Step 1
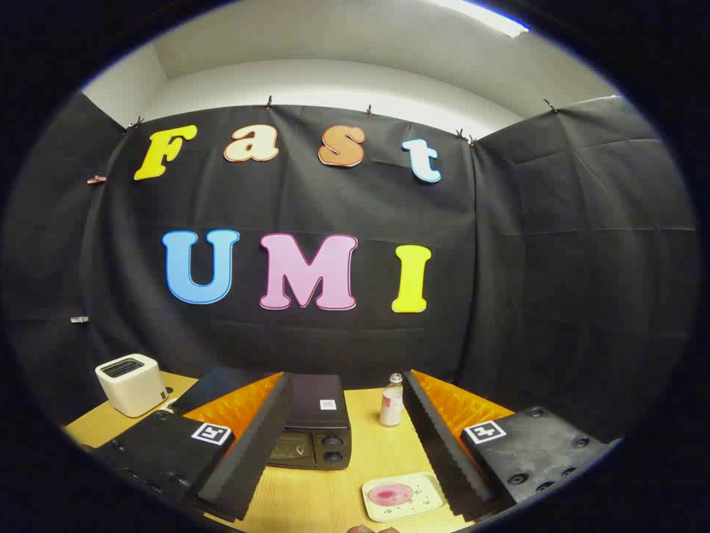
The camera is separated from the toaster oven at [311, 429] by 29.3 centimeters.
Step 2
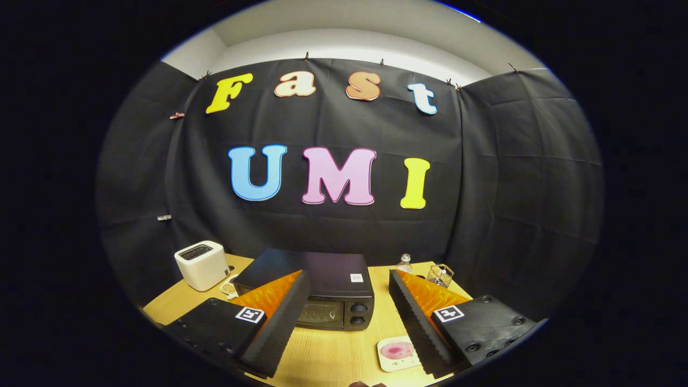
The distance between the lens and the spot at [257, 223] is 82.3 centimeters.
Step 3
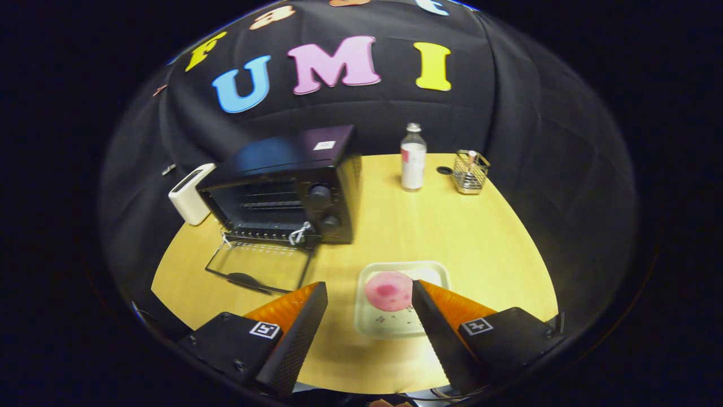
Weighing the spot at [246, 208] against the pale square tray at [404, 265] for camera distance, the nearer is the pale square tray at [404, 265].
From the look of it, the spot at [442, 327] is 7.4 centimeters from the camera.
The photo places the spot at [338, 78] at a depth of 54.5 centimeters.
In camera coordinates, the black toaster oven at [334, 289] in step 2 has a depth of 33.1 centimeters.
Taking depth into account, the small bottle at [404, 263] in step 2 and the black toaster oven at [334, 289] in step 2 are 29.5 centimeters apart.
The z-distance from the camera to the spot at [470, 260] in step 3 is 29.8 centimeters.
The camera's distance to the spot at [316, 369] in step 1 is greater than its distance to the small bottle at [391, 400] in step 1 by 33.2 centimeters.
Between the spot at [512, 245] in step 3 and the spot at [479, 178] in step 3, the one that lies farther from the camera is the spot at [479, 178] in step 3.
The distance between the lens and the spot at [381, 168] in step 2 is 87.0 centimeters.
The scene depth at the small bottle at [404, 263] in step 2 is 53.2 centimeters.
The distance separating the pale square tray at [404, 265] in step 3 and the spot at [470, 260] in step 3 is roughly 12.9 centimeters.
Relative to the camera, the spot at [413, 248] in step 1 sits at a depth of 97.7 centimeters.
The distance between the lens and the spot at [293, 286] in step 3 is 30.1 centimeters.
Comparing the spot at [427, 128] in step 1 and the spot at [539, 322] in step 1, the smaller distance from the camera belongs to the spot at [539, 322] in step 1.
